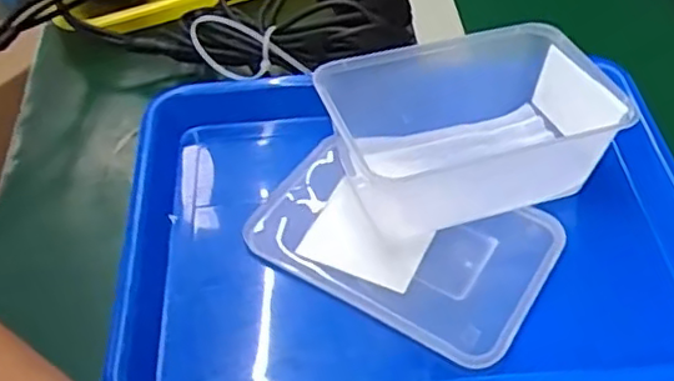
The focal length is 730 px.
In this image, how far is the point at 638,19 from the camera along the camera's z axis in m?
1.66

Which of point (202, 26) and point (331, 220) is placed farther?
point (202, 26)

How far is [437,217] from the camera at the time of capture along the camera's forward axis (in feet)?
1.43

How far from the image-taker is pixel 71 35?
55.4 centimetres

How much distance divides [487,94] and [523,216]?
0.326ft

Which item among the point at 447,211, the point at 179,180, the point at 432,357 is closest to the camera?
the point at 432,357

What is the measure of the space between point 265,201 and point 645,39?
1.48m

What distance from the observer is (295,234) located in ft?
1.45

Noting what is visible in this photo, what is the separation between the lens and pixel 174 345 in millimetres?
407

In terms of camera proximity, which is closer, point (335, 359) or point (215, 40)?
point (335, 359)

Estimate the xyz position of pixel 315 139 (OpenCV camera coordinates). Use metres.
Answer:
(-0.015, -0.035, 0.507)

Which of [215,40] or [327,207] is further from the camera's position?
[215,40]

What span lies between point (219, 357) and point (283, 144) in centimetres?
16.8

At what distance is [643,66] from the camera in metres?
1.73

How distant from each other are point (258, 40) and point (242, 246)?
166 millimetres

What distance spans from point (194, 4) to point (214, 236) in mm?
220

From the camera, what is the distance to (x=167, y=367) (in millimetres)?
399

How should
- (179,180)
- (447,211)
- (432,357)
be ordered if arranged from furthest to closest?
1. (179,180)
2. (447,211)
3. (432,357)

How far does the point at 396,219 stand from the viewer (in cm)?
43.8

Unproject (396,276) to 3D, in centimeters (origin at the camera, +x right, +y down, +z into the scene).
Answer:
(3.4, 4.9, 41.9)

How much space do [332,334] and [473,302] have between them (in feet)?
0.27

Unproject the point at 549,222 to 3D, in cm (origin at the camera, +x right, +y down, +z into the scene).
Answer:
(12.8, 2.0, 43.9)

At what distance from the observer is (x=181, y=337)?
409 mm
